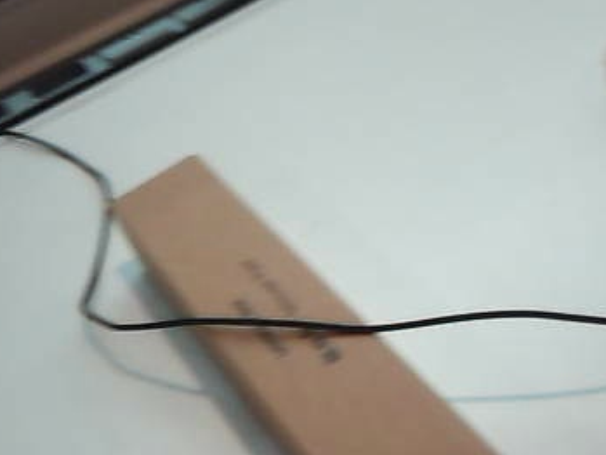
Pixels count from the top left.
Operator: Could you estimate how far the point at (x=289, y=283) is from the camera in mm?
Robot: 415 mm
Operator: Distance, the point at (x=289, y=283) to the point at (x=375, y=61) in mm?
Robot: 295 mm
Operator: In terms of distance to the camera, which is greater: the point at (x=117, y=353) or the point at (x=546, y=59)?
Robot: the point at (x=546, y=59)
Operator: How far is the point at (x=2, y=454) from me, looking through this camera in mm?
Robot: 452 mm
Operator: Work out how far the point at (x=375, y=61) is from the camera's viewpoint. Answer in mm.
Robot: 650 mm
